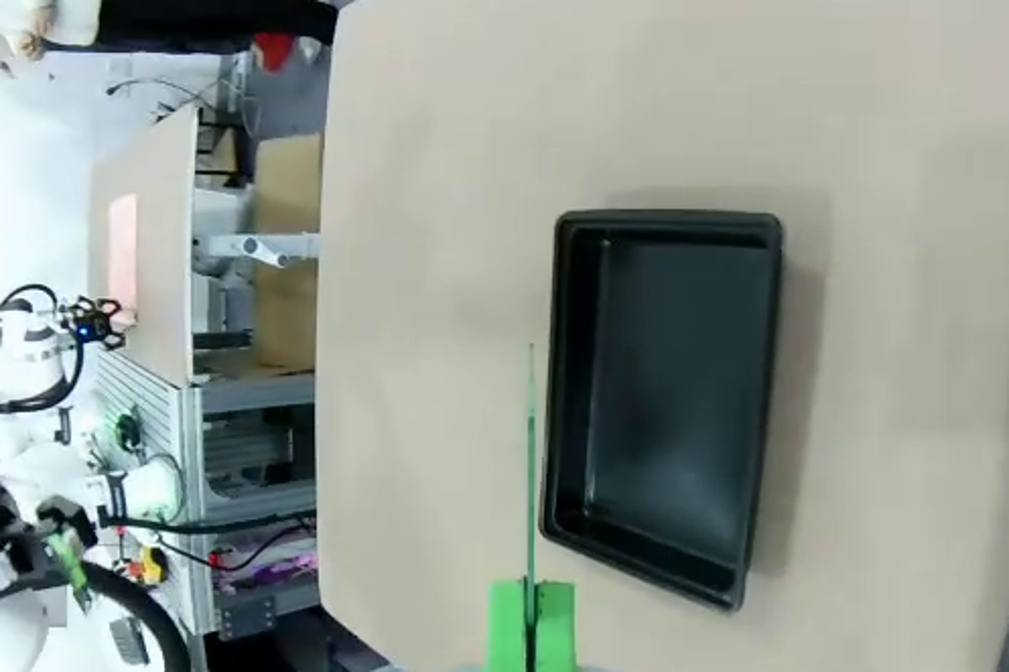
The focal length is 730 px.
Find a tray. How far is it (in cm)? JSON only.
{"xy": [666, 295], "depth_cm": 37.9}
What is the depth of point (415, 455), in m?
0.57
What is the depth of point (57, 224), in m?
2.49
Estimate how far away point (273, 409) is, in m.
2.23
